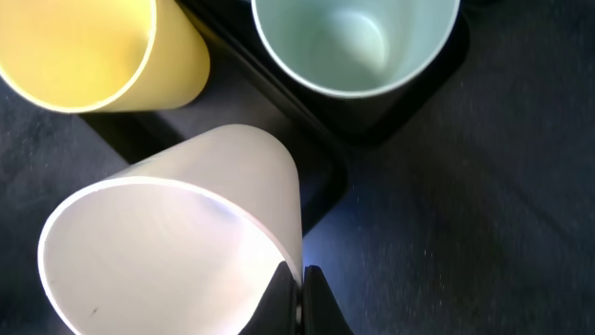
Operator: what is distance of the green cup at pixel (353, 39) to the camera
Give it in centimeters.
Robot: 19.1 cm
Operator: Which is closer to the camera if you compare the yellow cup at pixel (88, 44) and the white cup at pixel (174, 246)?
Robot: The white cup
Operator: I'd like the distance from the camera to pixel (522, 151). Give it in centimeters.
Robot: 18.2 cm
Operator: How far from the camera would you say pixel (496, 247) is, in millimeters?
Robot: 190 mm
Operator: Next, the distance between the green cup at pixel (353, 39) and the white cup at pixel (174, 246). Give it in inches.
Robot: 6.0 in
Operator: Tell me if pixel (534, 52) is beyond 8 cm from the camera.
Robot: Yes
